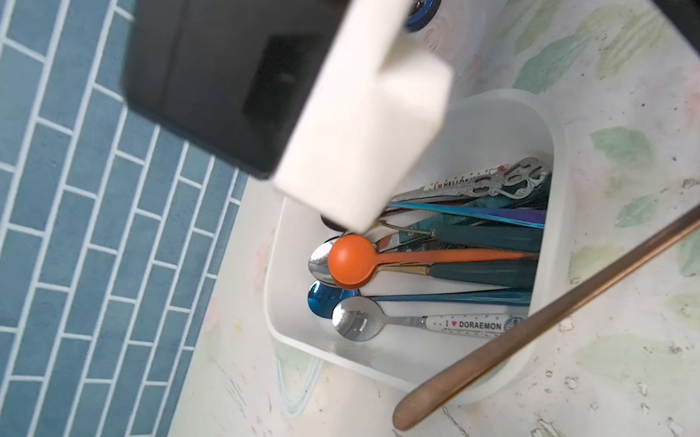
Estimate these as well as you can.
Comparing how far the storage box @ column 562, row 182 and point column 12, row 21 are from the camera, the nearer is the storage box @ column 562, row 182.
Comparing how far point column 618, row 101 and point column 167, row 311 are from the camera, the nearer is point column 618, row 101.
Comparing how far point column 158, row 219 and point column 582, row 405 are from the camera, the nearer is point column 582, row 405.
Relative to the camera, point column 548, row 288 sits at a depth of 6.4 inches.
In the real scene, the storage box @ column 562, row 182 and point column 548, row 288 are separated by 1.8 inches, point to point.
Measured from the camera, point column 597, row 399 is 7.1 inches away.
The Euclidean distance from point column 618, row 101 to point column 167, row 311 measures 23.7 inches.
